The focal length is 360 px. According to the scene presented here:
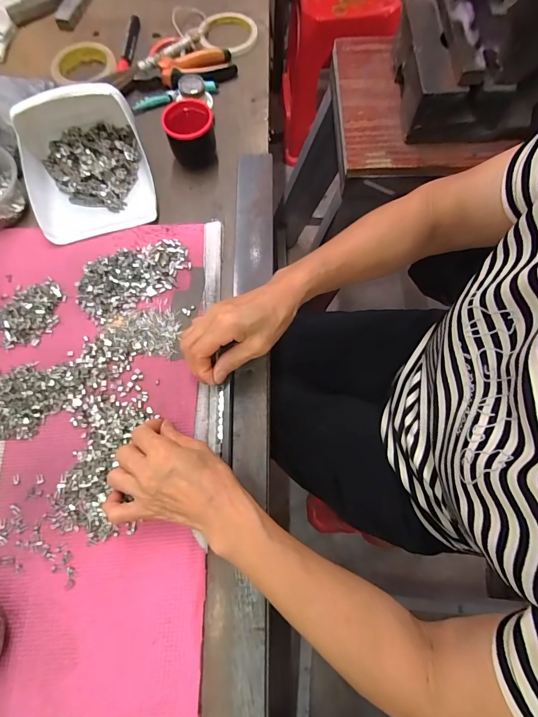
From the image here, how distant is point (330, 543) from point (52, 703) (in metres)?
0.771

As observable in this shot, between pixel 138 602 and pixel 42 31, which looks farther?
pixel 42 31

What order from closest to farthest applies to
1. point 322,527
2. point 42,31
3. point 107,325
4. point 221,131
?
point 107,325
point 221,131
point 42,31
point 322,527

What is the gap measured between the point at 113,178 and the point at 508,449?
21.13 inches

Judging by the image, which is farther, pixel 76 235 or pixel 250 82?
pixel 250 82

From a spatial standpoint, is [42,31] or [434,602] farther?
[434,602]

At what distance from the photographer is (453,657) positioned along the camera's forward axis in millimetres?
256

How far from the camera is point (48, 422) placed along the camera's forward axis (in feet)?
1.284

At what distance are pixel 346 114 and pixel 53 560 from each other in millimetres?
720

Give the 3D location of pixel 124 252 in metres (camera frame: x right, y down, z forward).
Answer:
(-0.182, -0.134, 0.452)

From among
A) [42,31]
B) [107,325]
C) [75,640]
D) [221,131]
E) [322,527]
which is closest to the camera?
[75,640]

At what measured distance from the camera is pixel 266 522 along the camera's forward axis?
307 mm

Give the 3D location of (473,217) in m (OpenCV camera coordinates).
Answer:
(0.201, -0.139, 0.352)

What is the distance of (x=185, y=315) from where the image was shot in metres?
0.429

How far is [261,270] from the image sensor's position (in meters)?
0.453

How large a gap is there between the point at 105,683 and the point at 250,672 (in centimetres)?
12.8

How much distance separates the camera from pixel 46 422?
391 millimetres

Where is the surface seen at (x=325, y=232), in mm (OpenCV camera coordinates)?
(109, -242, 687)

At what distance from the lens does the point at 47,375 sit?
0.403m

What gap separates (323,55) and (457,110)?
2.713ft

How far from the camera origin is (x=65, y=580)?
1.130 ft

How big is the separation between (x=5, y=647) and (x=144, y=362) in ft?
0.950

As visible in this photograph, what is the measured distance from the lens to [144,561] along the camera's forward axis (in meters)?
0.348
